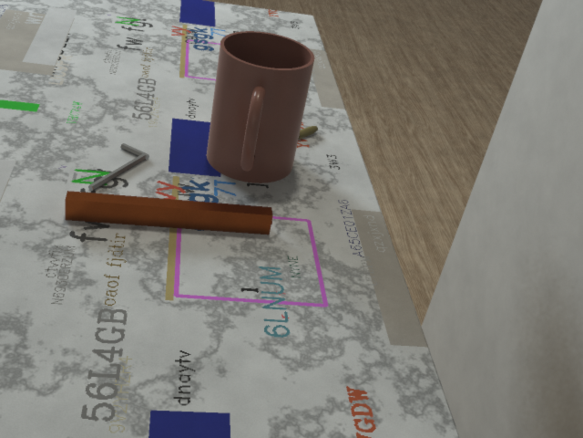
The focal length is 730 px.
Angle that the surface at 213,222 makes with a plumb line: 0 degrees
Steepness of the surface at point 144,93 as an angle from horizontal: 0 degrees
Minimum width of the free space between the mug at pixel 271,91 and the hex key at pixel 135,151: 0.051 m
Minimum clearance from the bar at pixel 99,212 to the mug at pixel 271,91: 0.037 m
